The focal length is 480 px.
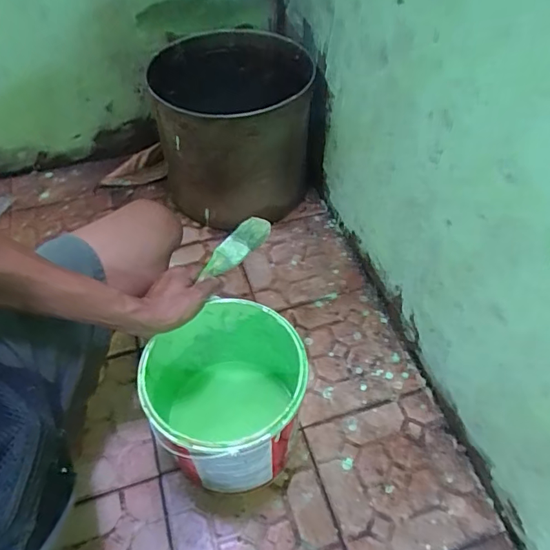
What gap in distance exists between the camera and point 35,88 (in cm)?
94.2

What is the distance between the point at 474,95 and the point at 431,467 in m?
0.467

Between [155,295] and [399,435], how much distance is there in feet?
1.278

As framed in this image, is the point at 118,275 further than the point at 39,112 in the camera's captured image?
No

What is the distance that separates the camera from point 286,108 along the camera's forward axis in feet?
2.594

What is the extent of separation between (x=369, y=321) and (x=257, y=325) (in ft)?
0.847

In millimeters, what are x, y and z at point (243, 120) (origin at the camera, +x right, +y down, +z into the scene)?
(-49, -243, 754)

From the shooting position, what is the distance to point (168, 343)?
0.595 m

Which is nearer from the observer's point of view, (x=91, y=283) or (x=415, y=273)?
(x=91, y=283)

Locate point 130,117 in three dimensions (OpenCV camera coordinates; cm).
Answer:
(-31.3, -34.1, 103.8)

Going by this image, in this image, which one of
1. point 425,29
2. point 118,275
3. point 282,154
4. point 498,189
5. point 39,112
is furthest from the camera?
point 39,112

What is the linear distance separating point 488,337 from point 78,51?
0.870 metres

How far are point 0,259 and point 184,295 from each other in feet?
0.640

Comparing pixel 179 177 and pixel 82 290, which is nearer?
pixel 82 290

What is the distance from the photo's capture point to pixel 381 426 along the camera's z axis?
0.679 m

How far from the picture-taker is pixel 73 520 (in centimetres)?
61.1

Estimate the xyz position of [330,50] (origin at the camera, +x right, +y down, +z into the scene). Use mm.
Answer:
(95, -381, 814)

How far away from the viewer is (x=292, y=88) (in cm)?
83.3

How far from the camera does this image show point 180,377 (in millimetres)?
659

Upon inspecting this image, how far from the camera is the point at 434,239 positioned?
0.611 metres

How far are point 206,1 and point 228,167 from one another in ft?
1.141

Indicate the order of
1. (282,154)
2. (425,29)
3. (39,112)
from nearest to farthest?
(425,29), (282,154), (39,112)

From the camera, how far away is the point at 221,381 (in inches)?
27.45
